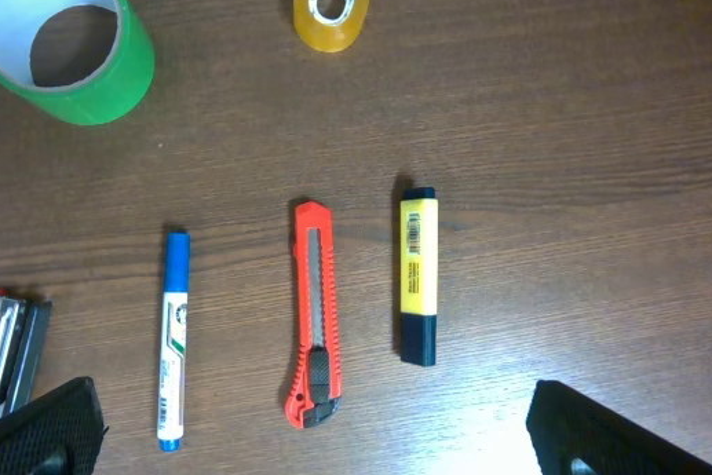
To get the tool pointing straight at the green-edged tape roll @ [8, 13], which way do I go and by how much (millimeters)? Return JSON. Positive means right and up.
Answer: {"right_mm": -189, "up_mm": 83}
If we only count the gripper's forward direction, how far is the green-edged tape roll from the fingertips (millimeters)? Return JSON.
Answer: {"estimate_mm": 227}
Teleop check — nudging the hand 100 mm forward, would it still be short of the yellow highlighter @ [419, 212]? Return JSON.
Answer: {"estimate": true}
